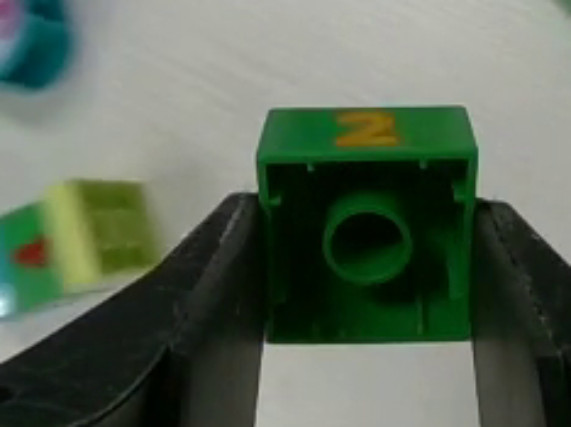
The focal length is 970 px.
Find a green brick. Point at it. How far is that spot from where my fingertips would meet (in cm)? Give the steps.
Where the fingertips would meet: at (367, 218), depth ~ 14.9 cm
Green brick: at (367, 186), depth ~ 14.0 cm
Forward = object depth - fingertip depth = 14.0 - 14.9 = -0.9 cm
Right of the fingertips ~ 0.0 cm
Down from the fingertips ~ -0.6 cm
Distance = sqrt(forward**2 + right**2 + down**2) = sqrt((-0.9)**2 + 0.0**2 + (-0.6)**2) = 1.1 cm
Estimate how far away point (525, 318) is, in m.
0.09
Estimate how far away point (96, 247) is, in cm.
28.5
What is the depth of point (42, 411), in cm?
6.7
